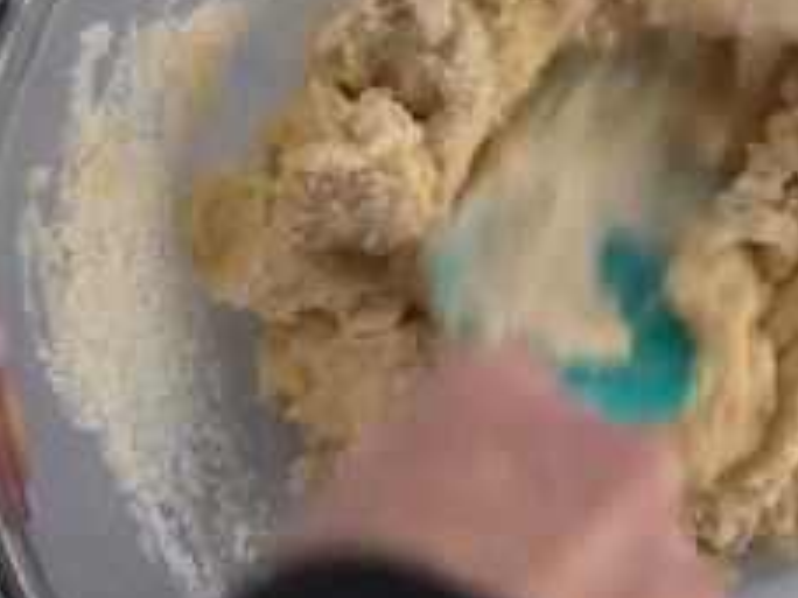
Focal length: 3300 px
### How wide must the gripper open to fit around the teal silicone spatula?
44mm

### At what distance from the camera does the teal silicone spatula appear?
623mm

